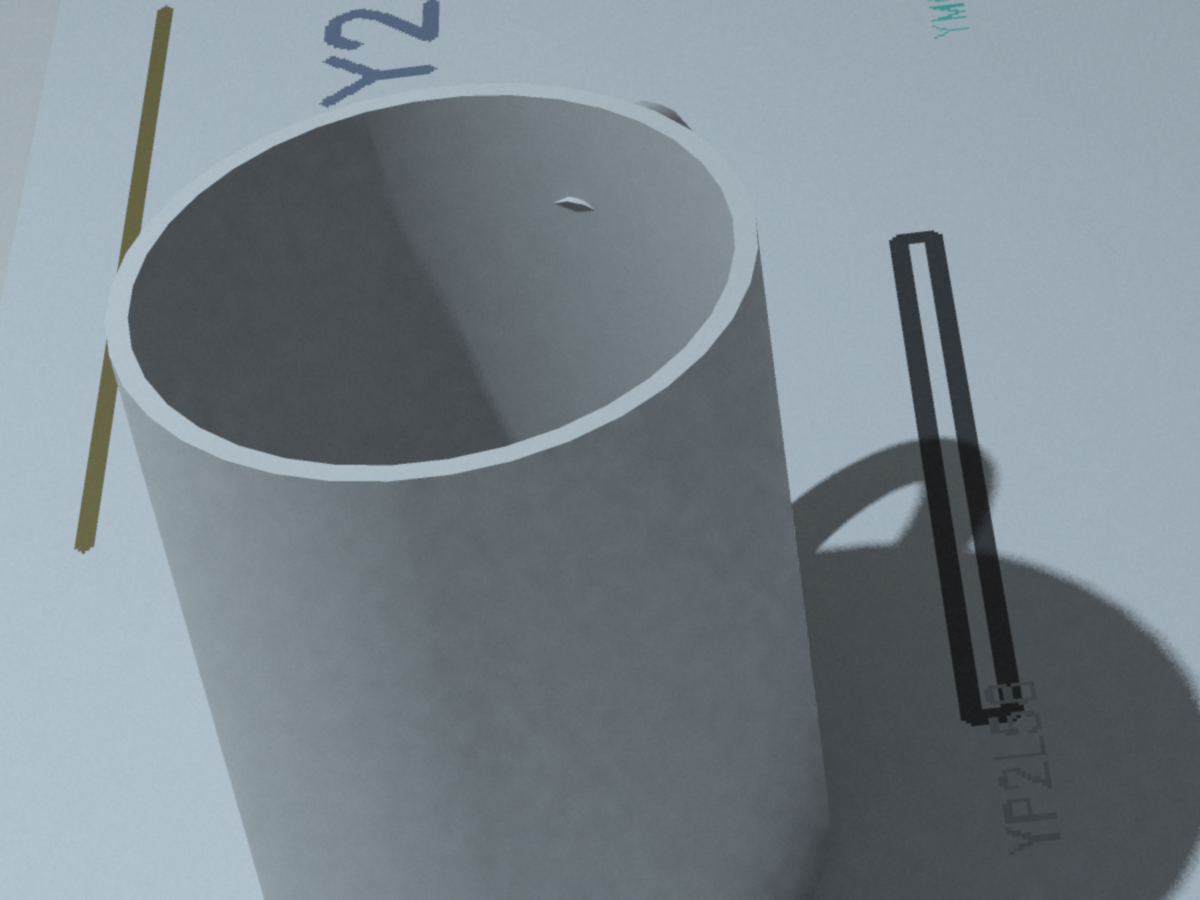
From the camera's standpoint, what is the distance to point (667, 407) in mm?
413

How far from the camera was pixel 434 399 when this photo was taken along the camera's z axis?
0.501m

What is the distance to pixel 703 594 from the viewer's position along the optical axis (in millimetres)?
434

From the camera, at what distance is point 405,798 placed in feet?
1.446

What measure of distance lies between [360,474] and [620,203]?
82 mm

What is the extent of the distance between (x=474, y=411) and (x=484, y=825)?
83 millimetres

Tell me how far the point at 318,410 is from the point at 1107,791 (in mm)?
131

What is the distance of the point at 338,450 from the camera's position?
499 mm

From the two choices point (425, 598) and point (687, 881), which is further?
point (687, 881)

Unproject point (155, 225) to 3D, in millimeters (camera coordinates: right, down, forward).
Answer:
(-60, -31, 453)

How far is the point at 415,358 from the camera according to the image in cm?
49.6

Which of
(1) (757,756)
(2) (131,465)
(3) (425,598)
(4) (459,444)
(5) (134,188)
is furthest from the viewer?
(5) (134,188)

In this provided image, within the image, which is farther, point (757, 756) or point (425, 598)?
point (757, 756)

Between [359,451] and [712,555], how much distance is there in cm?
8.6

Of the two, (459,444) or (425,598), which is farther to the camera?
(459,444)

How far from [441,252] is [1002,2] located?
219mm

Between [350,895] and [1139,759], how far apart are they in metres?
0.124

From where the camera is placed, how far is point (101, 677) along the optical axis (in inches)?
21.56

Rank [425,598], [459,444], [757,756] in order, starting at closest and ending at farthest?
[425,598] → [757,756] → [459,444]

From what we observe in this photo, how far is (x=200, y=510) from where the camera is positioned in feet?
1.389

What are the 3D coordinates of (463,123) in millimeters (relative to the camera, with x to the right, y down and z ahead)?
(-19, -46, 471)

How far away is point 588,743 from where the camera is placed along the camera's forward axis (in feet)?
1.431

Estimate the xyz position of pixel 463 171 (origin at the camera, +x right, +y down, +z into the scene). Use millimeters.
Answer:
(-20, -40, 476)
